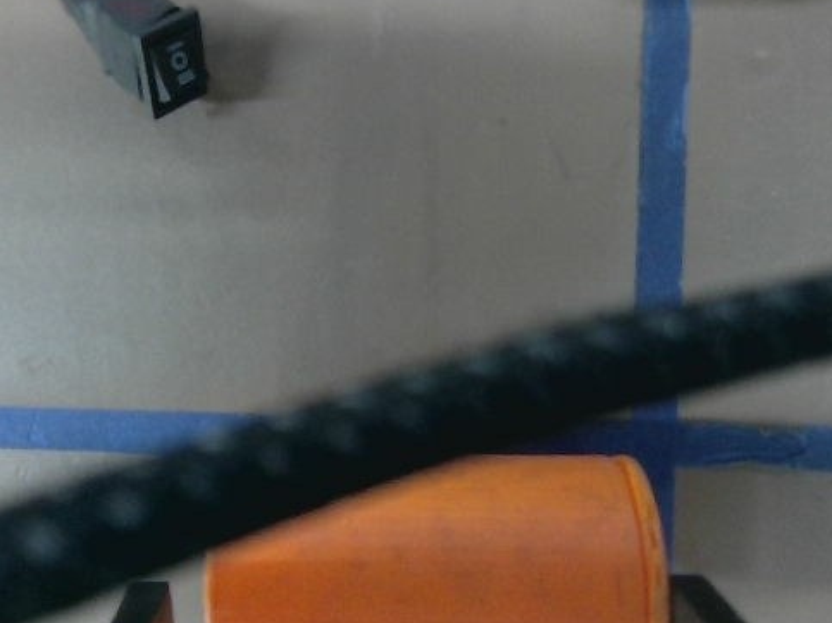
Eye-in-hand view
So in this shot, is the switch at pixel <164, 59> right or left of the orange cylinder at pixel <433, 579>?
Left.
Judging by the image, which way, down or up, should the orange cylinder at pixel <433, 579> go to reach the switch at pixel <164, 59>?
Up.
Moving 30 millimeters along the pointing direction, do the gripper's fingertips overshoot the switch at pixel <164, 59>? Reply YES or NO.
YES.
